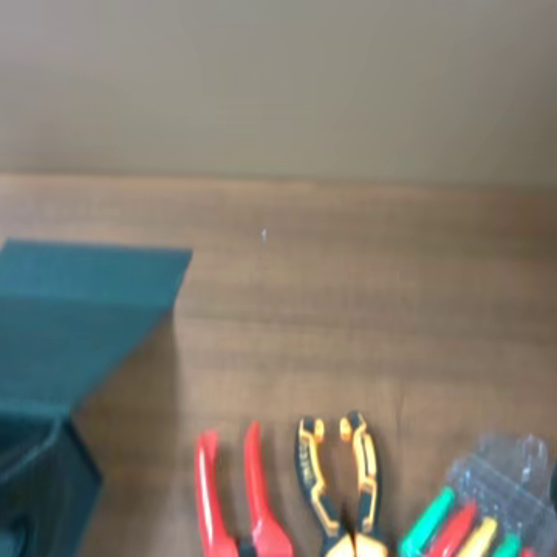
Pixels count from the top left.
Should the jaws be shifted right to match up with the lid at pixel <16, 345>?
No.
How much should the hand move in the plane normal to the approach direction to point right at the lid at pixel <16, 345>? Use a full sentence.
To center the lid at pixel <16, 345> on the tool axis, the gripper moves 21.5 centimeters left and 12.3 centimeters down.
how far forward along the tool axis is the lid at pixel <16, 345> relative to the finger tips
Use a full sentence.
Counting only the direction the gripper points, the lid at pixel <16, 345> is ahead of the jaw tips by 23.3 centimeters.
